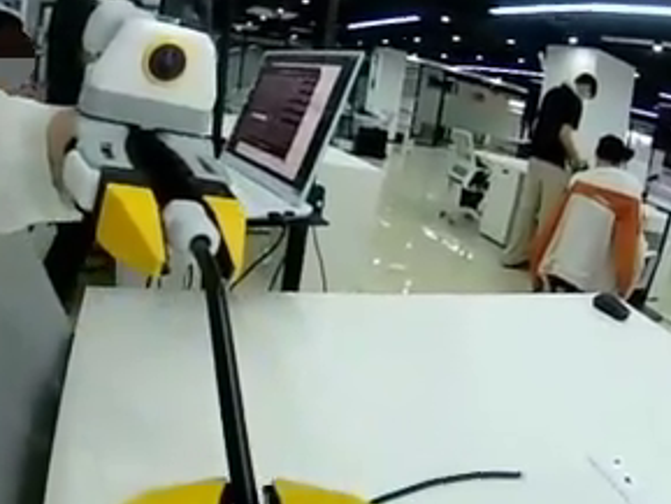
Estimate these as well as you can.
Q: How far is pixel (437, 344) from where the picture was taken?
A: 709mm
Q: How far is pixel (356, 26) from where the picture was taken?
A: 5556mm
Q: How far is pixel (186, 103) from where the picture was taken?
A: 271mm
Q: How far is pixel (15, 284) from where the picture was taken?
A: 440mm
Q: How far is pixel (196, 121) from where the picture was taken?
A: 279mm
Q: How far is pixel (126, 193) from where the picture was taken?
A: 208mm
